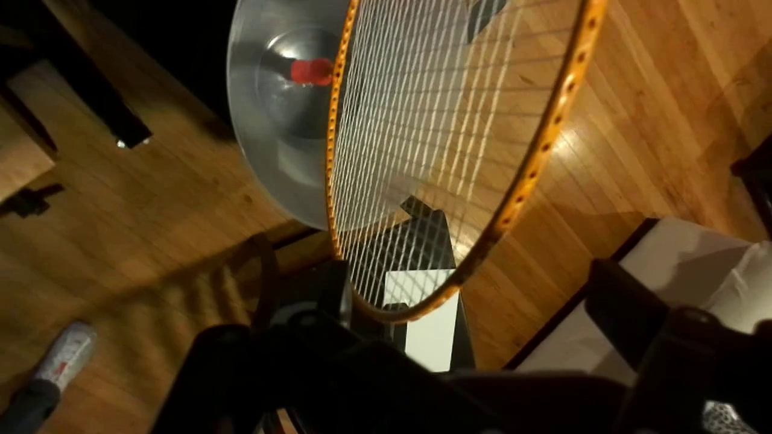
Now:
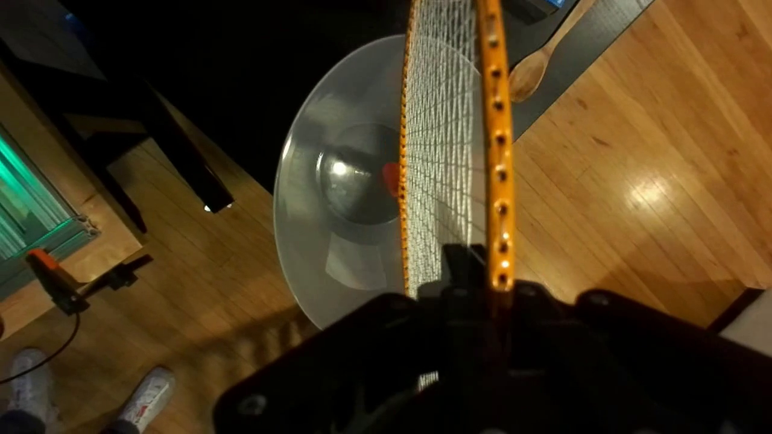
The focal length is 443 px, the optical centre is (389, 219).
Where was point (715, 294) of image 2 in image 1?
[619, 224]
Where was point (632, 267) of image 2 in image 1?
[552, 202]
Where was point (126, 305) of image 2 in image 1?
[30, 256]
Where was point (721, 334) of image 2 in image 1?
[621, 262]
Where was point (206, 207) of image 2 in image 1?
[120, 142]
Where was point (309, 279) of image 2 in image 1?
[266, 166]
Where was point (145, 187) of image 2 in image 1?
[41, 120]
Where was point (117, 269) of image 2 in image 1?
[23, 193]
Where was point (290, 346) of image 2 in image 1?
[224, 289]
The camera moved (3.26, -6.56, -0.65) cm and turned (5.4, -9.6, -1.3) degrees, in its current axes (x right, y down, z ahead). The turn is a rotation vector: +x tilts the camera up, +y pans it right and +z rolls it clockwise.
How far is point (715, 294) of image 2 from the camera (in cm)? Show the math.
Same point in image 1: (619, 224)
Lens distortion: small
Corrected for the turn = (619, 224) rotated by (-5.4, 9.6, 1.3) degrees = (725, 276)
Parallax in y = 276 - 294 = -18 px
Pixels from centre = 276 - 219 = 57 px
Depth = (focal length × move down - pixels from centre × move ahead) / parallax = (443 × (-6.56) - 57 × (-0.65)) / (-18) = (-2906.08 - (-37.05)) / (-18) = -2869.03 / (-18) = 159.4 cm
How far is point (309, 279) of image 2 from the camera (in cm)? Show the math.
Same point in image 1: (266, 166)
Lens distortion: small
Corrected for the turn = (266, 166) rotated by (-5.4, 9.6, 1.3) degrees = (344, 207)
Parallax in y = 207 - 279 = -72 px
Pixels from centre = 207 - 219 = -12 px
Depth = (focal length × move down - pixels from centre × move ahead) / parallax = (443 × (-6.56) - (-12) × (-0.65)) / (-72) = (-2906.08 - 7.8) / (-72) = -2913.88 / (-72) = 40.5 cm
